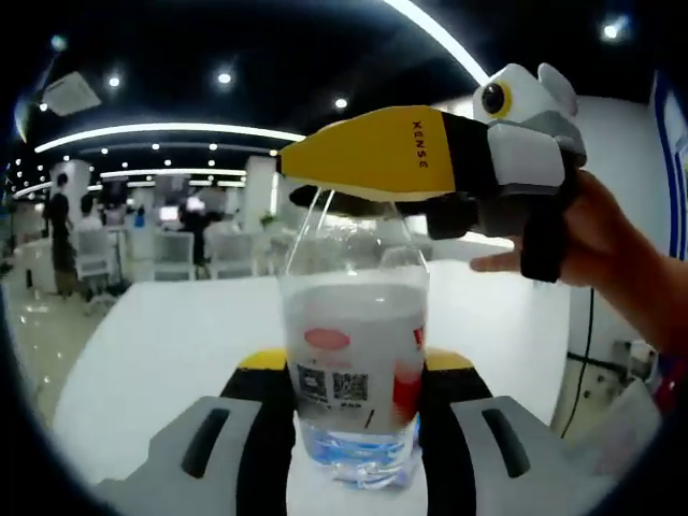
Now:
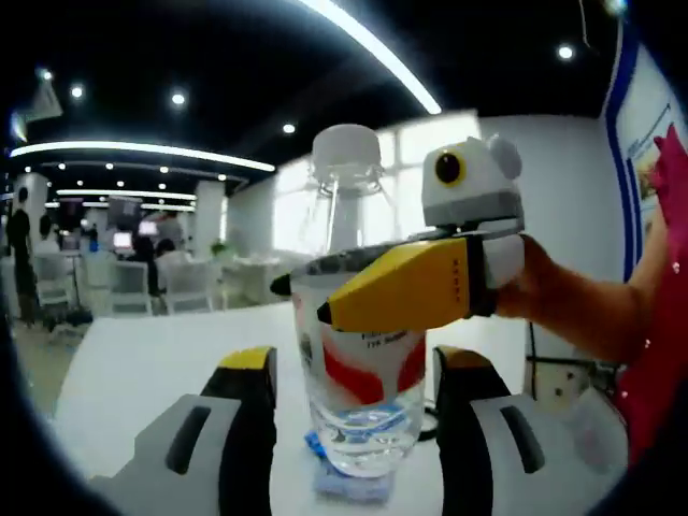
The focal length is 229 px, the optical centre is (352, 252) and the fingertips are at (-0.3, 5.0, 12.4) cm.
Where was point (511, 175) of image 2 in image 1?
[563, 101]
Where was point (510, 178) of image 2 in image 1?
[561, 104]
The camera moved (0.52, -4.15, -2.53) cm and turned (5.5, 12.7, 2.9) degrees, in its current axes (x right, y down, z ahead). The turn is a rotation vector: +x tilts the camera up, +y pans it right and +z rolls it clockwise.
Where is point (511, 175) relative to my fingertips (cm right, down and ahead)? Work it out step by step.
Same point in image 1: (563, 101)
Lens distortion: too large to triangulate
Depth ≈ 13.5 cm
Right of the camera ≈ 11.9 cm
Down from the camera ≈ -5.8 cm
Offset = (right, down, depth) - fingertips = (11.9, -5.8, 13.5) - (-0.3, 5.0, 12.4) = (12.2, -10.8, 1.1) cm
If I closed now, would that point be between the fingertips? no
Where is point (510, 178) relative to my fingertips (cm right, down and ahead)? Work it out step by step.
Same point in image 1: (561, 104)
Lens distortion: too large to triangulate
Depth ≈ 13.3 cm
Right of the camera ≈ 11.6 cm
Down from the camera ≈ -5.4 cm
Offset = (right, down, depth) - fingertips = (11.6, -5.4, 13.3) - (-0.3, 5.0, 12.4) = (11.9, -10.4, 0.9) cm
If I closed now, would that point be between the fingertips? no
